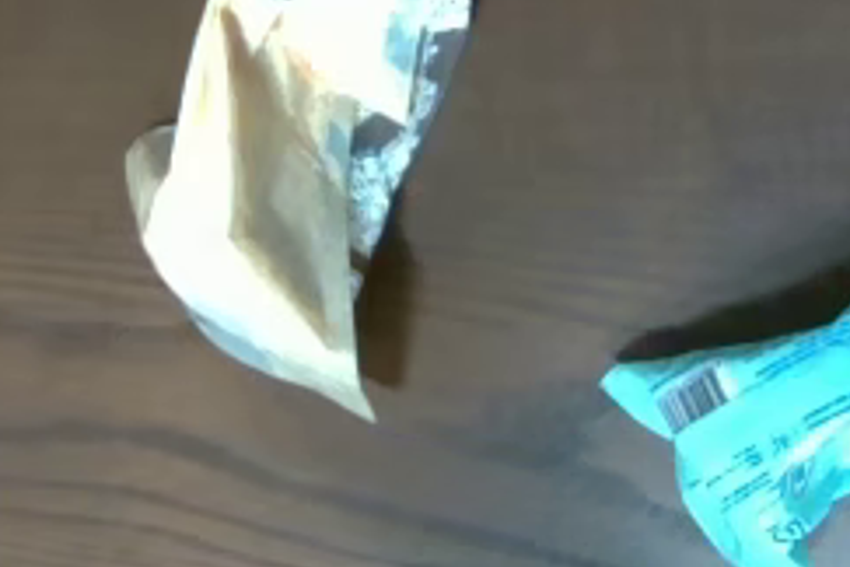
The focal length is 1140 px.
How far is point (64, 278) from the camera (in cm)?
48.2
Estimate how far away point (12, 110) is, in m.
0.498
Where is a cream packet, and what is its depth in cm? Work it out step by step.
Pixel: (330, 33)
Endpoints: (195, 54), (433, 112)
Size in the image = sqrt((433 - 195)^2 + (112 - 54)^2) = 245 px
True size ≈ 8.7 cm
Distance from the camera = focal length * true size / size in the image = 1140 * 8.7 / 245 = 40.5 cm
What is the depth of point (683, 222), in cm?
36.7
